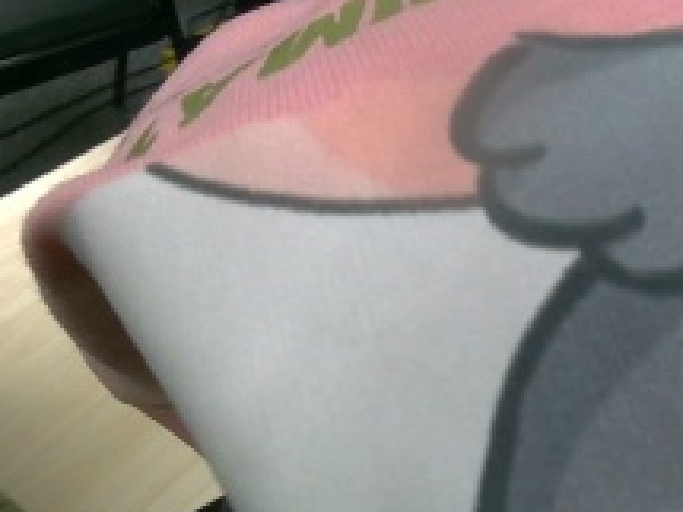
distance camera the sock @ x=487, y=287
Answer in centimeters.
5.4
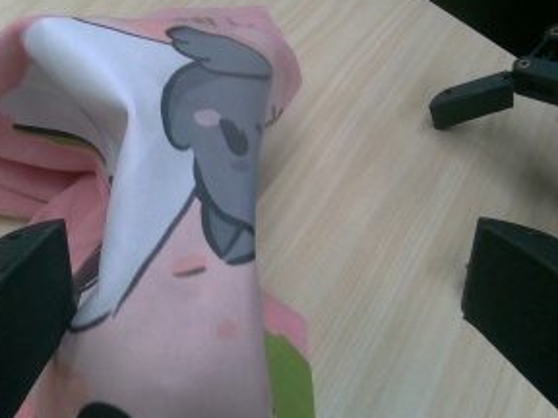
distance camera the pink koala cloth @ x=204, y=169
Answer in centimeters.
9.2
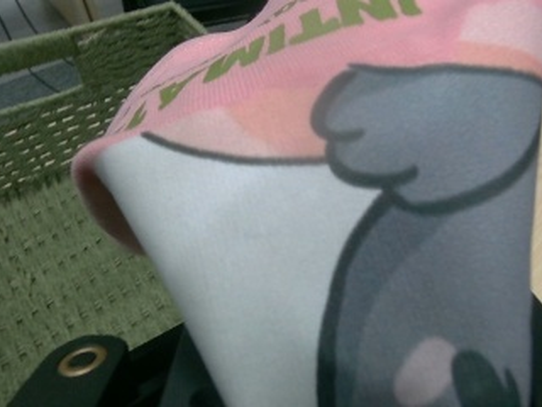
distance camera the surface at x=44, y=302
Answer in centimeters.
27.9
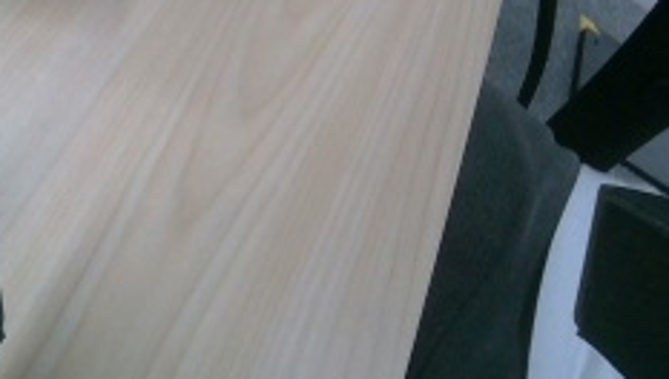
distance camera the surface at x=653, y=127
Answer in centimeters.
48.6
